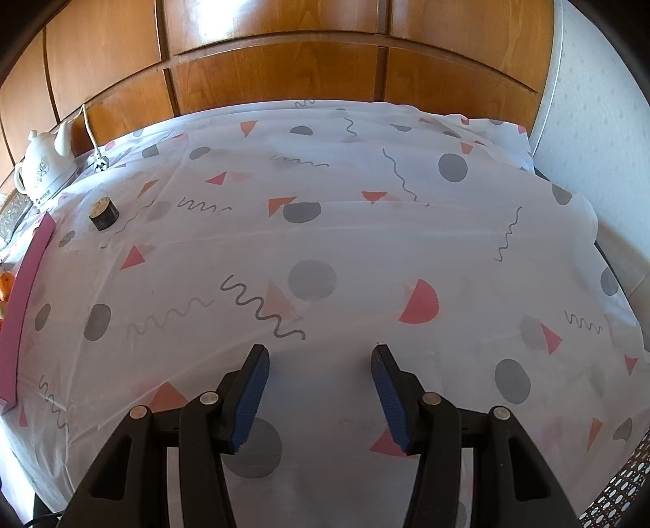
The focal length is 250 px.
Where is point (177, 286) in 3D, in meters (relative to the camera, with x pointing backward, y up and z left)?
(-0.151, -0.003, 0.097)

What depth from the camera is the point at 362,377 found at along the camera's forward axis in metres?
0.116

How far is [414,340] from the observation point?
127 mm

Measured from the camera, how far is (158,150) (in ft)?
0.889

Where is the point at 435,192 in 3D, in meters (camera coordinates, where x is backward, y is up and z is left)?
(-0.210, 0.087, -0.112)

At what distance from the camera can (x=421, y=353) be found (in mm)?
122

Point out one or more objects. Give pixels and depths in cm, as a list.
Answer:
- patterned tablecloth (365,243): 17.2 cm

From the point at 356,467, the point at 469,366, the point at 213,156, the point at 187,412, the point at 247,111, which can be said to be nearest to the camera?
the point at 187,412

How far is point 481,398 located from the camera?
0.341 ft

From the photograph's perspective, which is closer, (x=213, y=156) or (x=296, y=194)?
(x=296, y=194)

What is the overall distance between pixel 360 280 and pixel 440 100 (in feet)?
1.428

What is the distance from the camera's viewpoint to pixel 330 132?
0.276 meters

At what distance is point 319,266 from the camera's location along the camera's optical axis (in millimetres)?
160

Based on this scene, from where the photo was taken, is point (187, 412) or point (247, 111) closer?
point (187, 412)

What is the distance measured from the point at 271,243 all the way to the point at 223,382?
110 millimetres

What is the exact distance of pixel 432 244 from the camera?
172mm

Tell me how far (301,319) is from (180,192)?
199mm

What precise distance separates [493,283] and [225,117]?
17.14 inches
